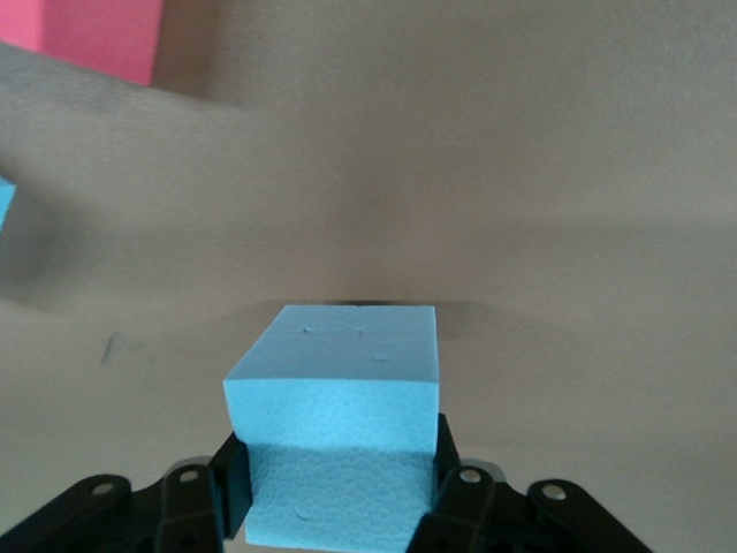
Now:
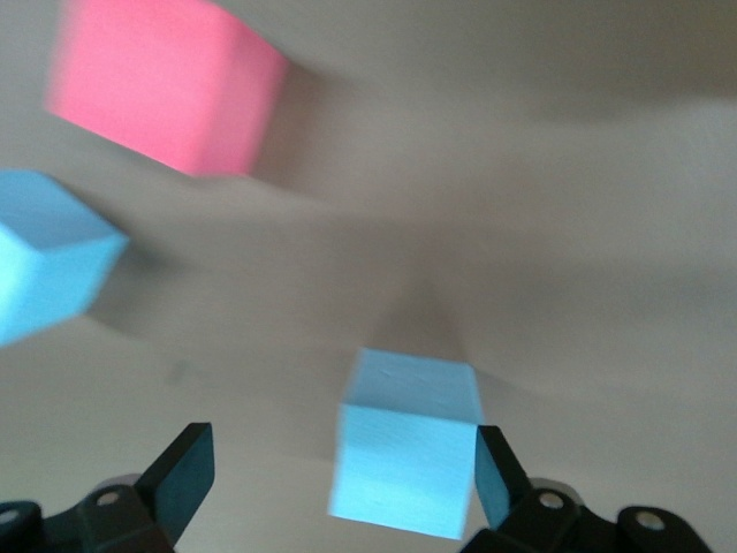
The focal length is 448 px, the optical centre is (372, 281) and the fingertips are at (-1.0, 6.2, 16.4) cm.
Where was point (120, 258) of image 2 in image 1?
[10, 213]
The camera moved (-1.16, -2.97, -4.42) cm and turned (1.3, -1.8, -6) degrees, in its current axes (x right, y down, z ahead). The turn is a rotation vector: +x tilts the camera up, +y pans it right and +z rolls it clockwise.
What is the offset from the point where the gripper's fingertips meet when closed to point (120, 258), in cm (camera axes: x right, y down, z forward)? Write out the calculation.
In image 1: (10, 213)
Lens distortion: small
Corrected for the turn = (10, 213) rotated by (-1.3, 1.8, 6) degrees = (42, 189)
Disparity in x = 42 - 120 = -78 px
Pixels from centre = 42 - 372 = -330 px
Depth = (focal length * move right - pixels from centre * move ahead) / disparity = (448 * (-1.16) - (-330) * (-4.42)) / (-78) = (-519.68 - 1458.6) / (-78) = -1978.28 / (-78) = 25.4 cm
Right of the camera = (x - centre x) * depth / focal length = (120 - 372) * 25.4 / 448 = -14.3 cm
Down from the camera = (y - centre y) * depth / focal length = (258 - 281) * 25.4 / 448 = -1.3 cm
From the fingertips = (right, down, depth) - fingertips = (-14.3, -1.3, 25.4) - (-1.0, 6.2, 16.4) = (-13.3, -7.5, 9.0) cm
Between the fingers? no
